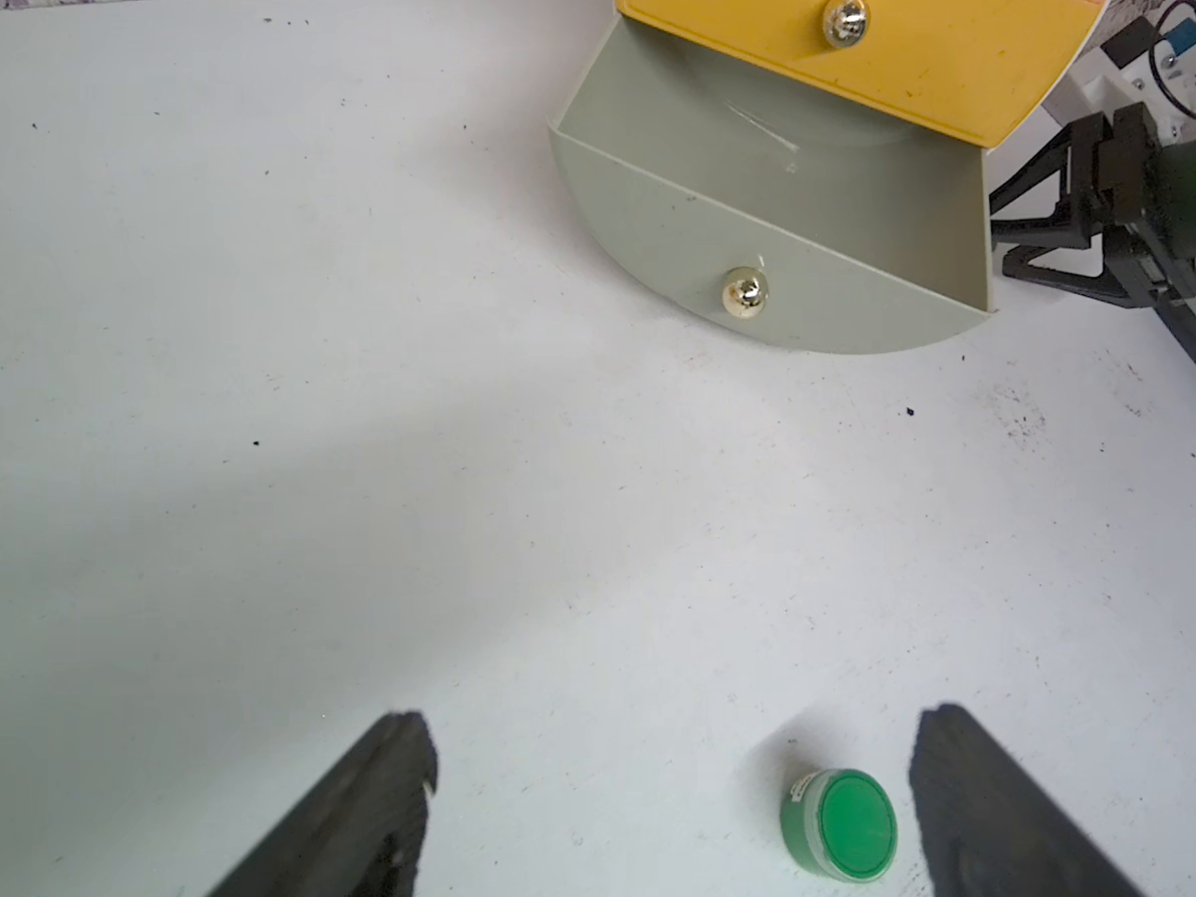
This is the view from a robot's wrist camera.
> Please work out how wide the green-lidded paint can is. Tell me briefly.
The green-lidded paint can: about 4.3 cm.
